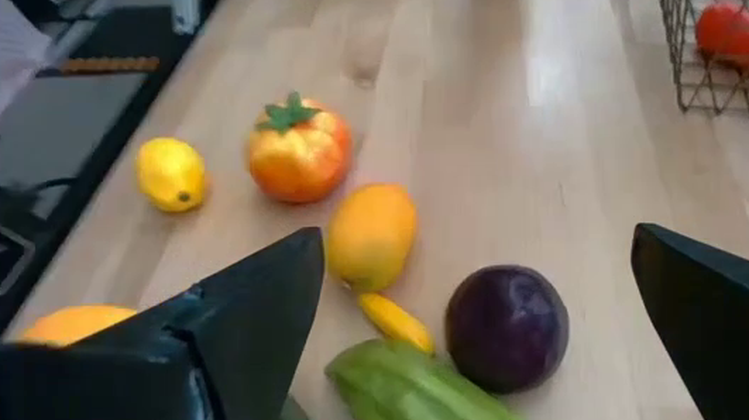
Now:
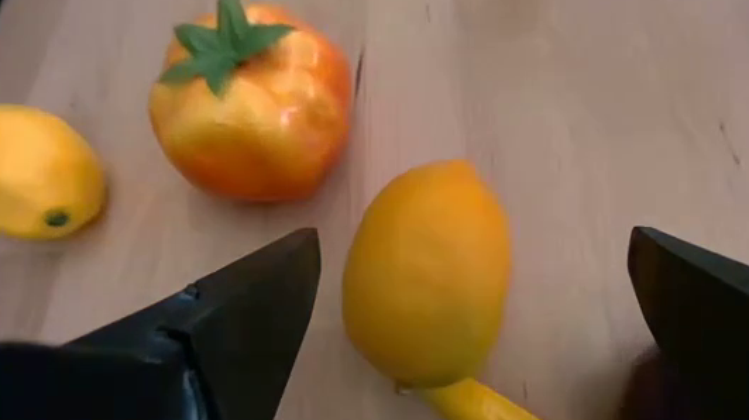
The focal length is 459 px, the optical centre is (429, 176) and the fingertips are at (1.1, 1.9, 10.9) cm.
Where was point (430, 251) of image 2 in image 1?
[367, 223]
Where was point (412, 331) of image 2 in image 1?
[351, 257]
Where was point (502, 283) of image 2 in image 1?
[408, 249]
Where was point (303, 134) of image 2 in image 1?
[320, 163]
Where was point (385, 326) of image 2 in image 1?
[339, 254]
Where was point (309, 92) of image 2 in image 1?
[326, 143]
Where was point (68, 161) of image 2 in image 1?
[194, 169]
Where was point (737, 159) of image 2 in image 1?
[563, 204]
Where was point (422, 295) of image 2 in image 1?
[359, 242]
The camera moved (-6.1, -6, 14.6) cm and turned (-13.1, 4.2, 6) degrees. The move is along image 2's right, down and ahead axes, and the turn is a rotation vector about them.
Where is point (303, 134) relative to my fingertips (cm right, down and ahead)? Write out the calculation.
In image 1: (320, 163)
Lens distortion: small
With the camera's turn undone = (320, 163) rotated by (13.1, -4.2, -6) degrees = (273, 68)
Disparity in y = 68 - 134 = -66 px
Pixels from centre = 68 - 176 = -108 px
Depth = (focal length · move down - pixels from centre · move ahead) / disparity = (459 · (-6) - (-108) · 14.6) / (-66) = (-2754 - (-1576.8)) / (-66) = -1177.2 / (-66) = 17.8 cm
Right of the camera = (x - centre x) · depth / focal length = (303 - 429) · 17.8 / 459 = -4.9 cm
Down from the camera = (y - centre y) · depth / focal length = (134 - 176) · 17.8 / 459 = -1.6 cm
From the fingertips = (right, down, depth) - fingertips = (-4.9, -1.6, 17.8) - (1.1, 1.9, 10.9) = (-6.0, -3.5, 6.9) cm
Between the fingers? no
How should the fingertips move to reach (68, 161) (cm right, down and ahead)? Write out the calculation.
In image 1: (194, 169)
Lens distortion: small
With the camera's turn undone = (194, 169) rotated by (13.1, -4.2, -6) degrees = (138, 88)
Disparity in y = 88 - 161 = -73 px
Pixels from centre = 88 - 176 = -88 px
Depth = (focal length · move down - pixels from centre · move ahead) / disparity = (459 · (-6) - (-88) · 14.6) / (-73) = (-2754 - (-1284.8)) / (-73) = -1469.2 / (-73) = 20.1 cm
Right of the camera ≈ -16.0 cm
Down from the camera ≈ -0.7 cm
From the fingertips = (right, down, depth) - fingertips = (-16.0, -0.7, 20.1) - (1.1, 1.9, 10.9) = (-17.1, -2.6, 9.2) cm
Between the fingers? no
